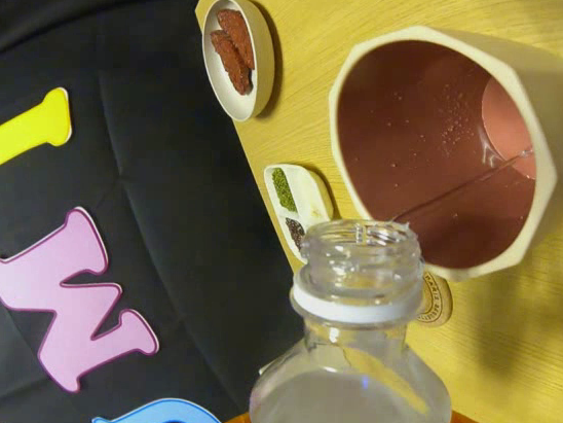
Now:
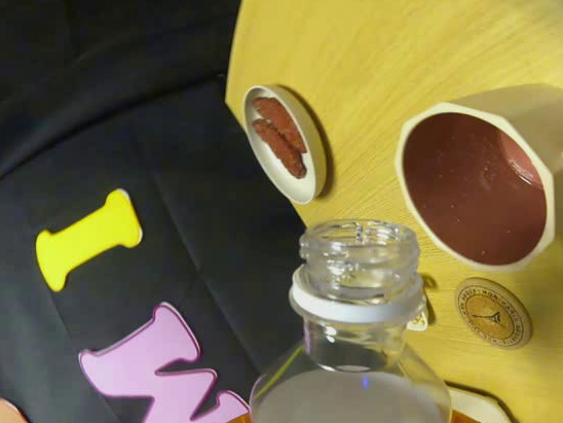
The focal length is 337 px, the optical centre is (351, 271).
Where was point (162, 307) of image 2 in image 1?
[76, 211]
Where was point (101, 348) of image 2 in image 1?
[10, 254]
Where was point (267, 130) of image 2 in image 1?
[223, 41]
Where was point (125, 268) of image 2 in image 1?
[48, 169]
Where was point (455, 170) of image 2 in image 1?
[412, 121]
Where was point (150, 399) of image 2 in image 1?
[52, 314]
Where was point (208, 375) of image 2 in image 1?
[112, 289]
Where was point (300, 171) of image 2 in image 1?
[245, 87]
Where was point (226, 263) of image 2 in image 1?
[147, 175]
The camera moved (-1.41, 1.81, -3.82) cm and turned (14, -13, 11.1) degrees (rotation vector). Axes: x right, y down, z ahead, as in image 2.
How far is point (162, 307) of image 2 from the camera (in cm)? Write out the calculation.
Match in image 1: (76, 211)
Lens distortion: too large to triangulate
Estimated depth ~ 63.6 cm
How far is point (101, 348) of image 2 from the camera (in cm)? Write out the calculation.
Match in image 1: (10, 254)
Lens distortion: too large to triangulate
Estimated depth ~ 58.0 cm
